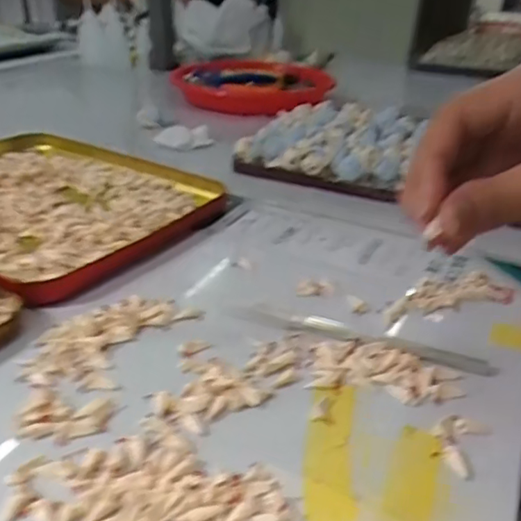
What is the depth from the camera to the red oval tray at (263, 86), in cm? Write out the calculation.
Edge pixels: (171, 81), (334, 86)
Physical span across the view ≈ 22.9 cm
Apparent span = √((334 - 171)² + (86 - 81)²) = 163 px
Focal length ≈ 550 px
Depth = focal length × physical span / apparent span = 550 × 22.9 / 163 = 77.3 cm
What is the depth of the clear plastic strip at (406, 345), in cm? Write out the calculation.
Edge pixels: (234, 307), (497, 370)
Physical span across the view ≈ 14.7 cm
Apparent span = √((497 - 234)² + (370 - 307)²) = 270 px
Depth = focal length × physical span / apparent span = 550 × 14.7 / 270 = 29.9 cm
